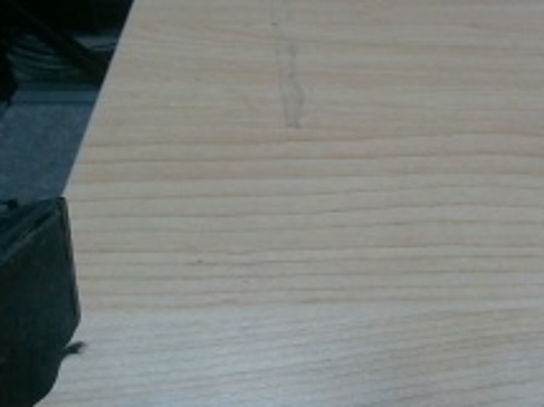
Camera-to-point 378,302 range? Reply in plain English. I'd estimate 6.0 inches.
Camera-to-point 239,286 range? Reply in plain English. I'd estimate 6.2 inches.
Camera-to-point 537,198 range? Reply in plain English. I'd estimate 7.3 inches.
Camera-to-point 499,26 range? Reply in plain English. I'd estimate 11.4 inches.
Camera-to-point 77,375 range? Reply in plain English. I'd estimate 5.3 inches.
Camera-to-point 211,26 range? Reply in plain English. I'd estimate 11.1 inches.
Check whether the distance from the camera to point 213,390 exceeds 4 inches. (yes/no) Yes
